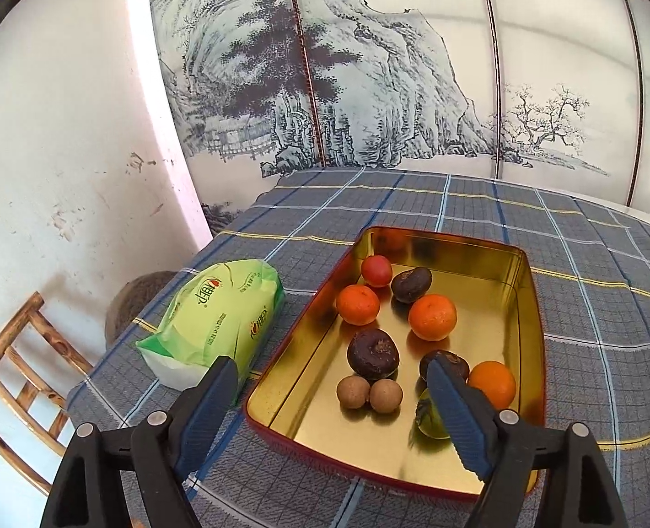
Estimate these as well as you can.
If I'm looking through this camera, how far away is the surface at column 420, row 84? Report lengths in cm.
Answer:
58.1 centimetres or so.
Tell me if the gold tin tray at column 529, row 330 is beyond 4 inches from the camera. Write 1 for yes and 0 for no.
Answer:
1
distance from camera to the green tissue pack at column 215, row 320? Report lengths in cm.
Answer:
Somewhere near 20.8 centimetres.
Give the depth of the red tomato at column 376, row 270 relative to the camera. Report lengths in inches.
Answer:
Maybe 11.1 inches.
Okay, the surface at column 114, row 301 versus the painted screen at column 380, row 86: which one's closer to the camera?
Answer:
The painted screen at column 380, row 86 is closer.
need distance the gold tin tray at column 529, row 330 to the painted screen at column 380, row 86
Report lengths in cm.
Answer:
Just about 66.6 centimetres.
